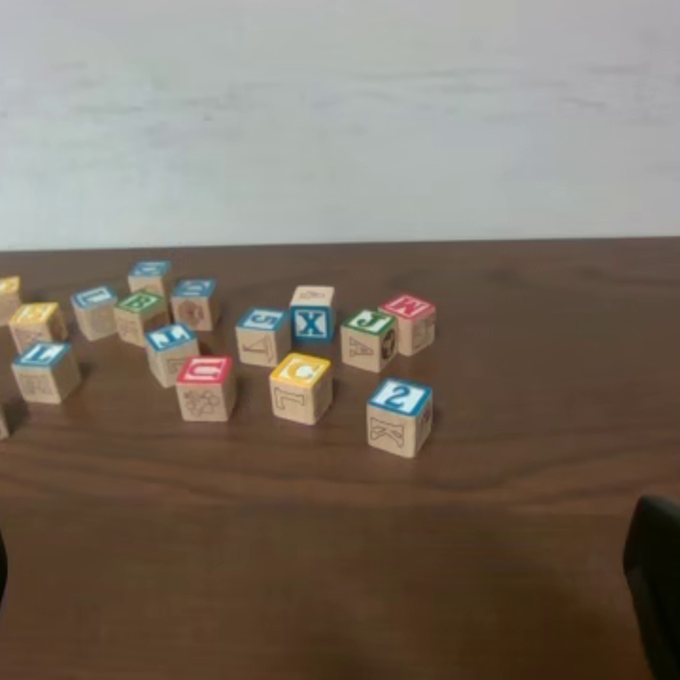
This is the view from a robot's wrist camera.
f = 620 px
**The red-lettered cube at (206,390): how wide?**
35 mm or so.

